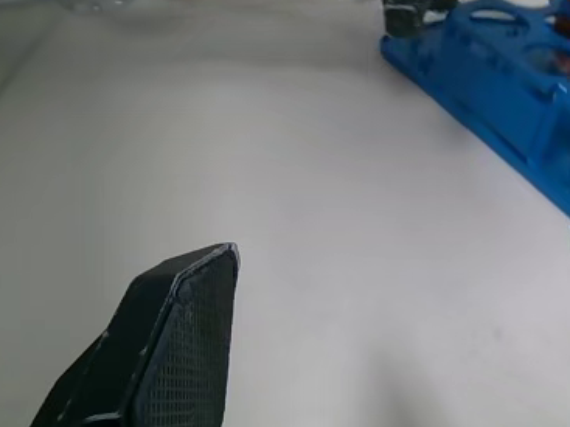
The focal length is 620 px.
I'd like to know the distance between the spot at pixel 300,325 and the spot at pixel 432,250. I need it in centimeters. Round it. Close to 6 centimeters.
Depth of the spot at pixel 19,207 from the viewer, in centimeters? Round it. Its depth is about 24 centimeters.
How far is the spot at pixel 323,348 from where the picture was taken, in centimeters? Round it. 20 centimeters from the camera.
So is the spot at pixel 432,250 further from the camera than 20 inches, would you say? no
